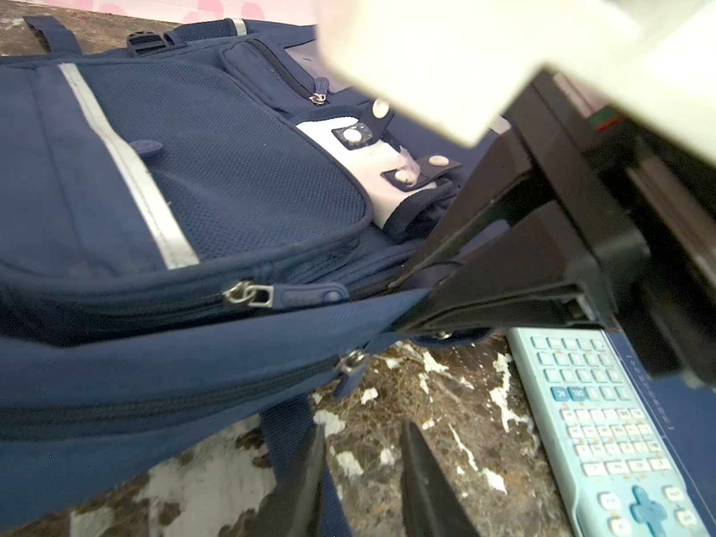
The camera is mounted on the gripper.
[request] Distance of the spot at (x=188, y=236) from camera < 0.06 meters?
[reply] No
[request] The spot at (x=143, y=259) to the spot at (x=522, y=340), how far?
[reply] Approximately 0.220 meters
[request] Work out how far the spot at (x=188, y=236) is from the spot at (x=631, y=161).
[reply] Approximately 0.137 meters
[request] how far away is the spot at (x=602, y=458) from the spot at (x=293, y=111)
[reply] Approximately 0.292 meters
